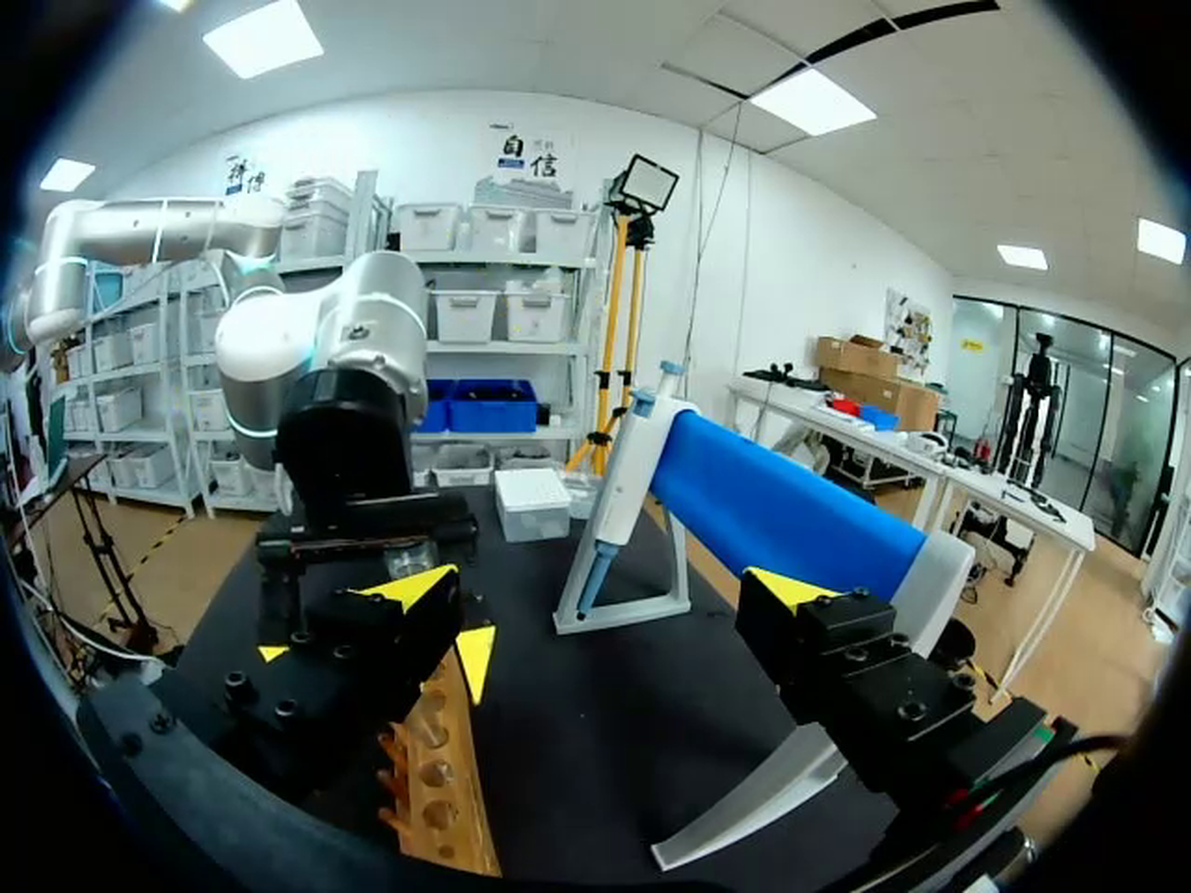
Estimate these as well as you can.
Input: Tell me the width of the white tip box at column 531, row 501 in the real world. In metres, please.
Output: 0.113 m
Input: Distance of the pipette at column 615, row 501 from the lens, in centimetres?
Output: 29.1 cm
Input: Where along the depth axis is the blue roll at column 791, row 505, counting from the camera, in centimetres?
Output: 17.5 cm
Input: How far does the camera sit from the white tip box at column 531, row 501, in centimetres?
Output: 57.1 cm
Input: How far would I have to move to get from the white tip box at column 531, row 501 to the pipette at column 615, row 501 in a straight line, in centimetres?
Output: 30.6 cm
